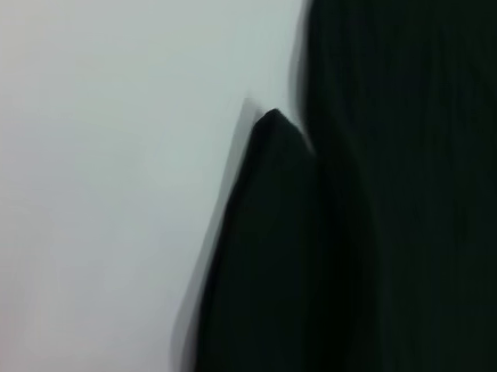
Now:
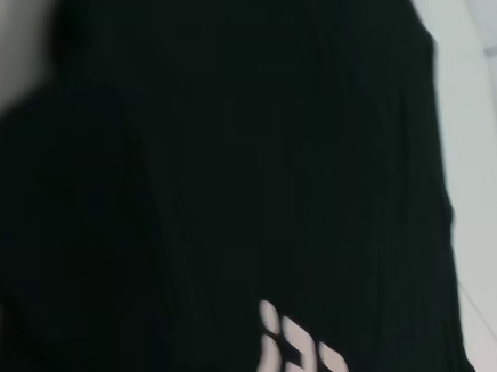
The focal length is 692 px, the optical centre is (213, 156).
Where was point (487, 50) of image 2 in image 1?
out of view
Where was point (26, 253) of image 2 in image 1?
[328, 351]
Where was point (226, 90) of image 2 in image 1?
[445, 203]
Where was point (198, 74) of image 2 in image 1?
[424, 194]
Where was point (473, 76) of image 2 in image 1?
out of view
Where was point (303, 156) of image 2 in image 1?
out of view
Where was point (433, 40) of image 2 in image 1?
out of view
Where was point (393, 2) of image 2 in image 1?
out of view
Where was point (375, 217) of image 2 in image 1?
out of view
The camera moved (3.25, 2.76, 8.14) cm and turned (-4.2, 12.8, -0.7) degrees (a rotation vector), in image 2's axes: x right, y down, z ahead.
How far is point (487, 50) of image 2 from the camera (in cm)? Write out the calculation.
Same point in image 1: out of view, so can't triangulate
Depth ≈ 108.3 cm
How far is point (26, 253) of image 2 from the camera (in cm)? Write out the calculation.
Same point in image 1: (328, 351)
Lens distortion: small
With the camera's turn undone = (328, 351) rotated by (4.2, -12.8, 0.7) degrees = (170, 296)
Parallax in x = 170 − 26 = 144 px
Pixels from centre = 170 − 213 = -43 px
Depth = (focal length × move right − pixels from centre × move ahead) / parallax = (692 × 3.25 − (-43) × 8.14) / 144 = (2249 − (-350.02)) / 144 = 2599.02 / 144 = 18.0 cm
